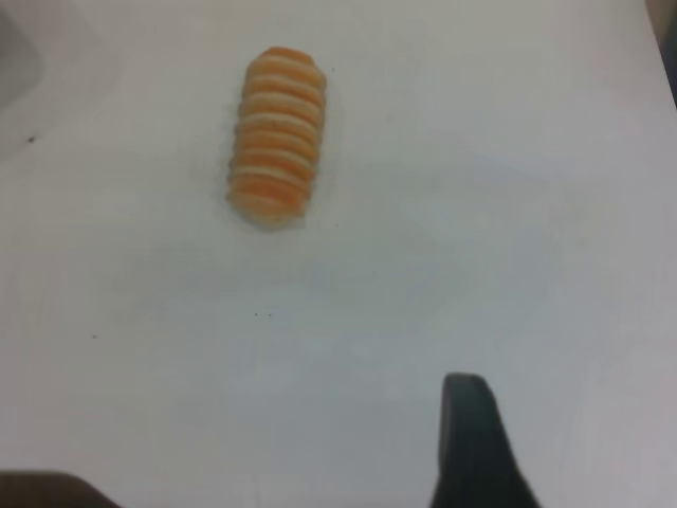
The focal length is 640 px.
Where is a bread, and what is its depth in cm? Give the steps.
Location: (273, 163)
Edges: (236, 130), (319, 143)
Apparent size = sqrt((319 - 236)^2 + (143 - 130)^2) = 84 px
True size: about 6.1 cm
Depth = focal length * true size / apparent size = 640 * 6.1 / 84 = 46.5 cm
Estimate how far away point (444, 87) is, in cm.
53.6
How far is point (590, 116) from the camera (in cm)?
52.7
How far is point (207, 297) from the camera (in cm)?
44.8
